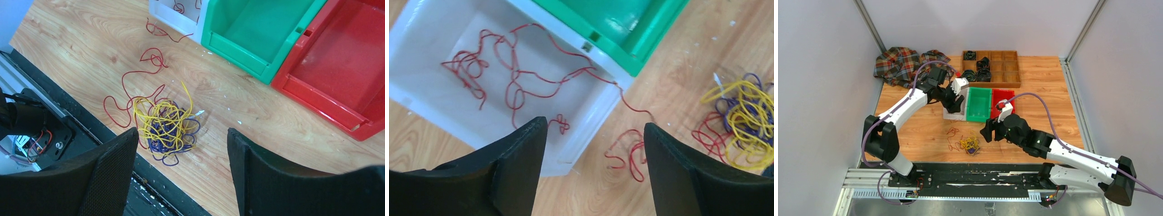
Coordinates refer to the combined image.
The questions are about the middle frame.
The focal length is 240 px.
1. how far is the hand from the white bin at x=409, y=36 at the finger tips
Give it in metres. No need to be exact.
0.16
